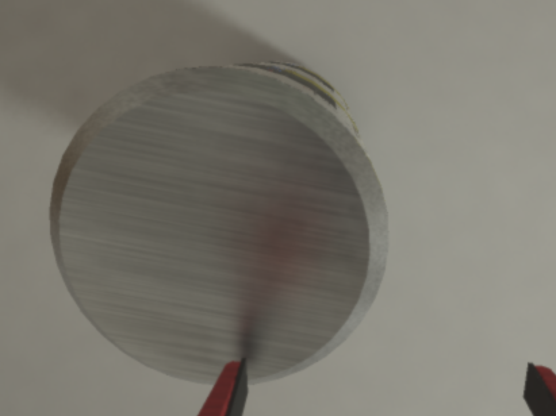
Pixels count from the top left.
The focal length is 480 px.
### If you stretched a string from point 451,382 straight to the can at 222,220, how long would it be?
Around 0.193 m.

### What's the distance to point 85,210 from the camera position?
Around 0.092 m.

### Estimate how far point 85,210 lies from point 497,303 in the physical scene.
Around 0.194 m.

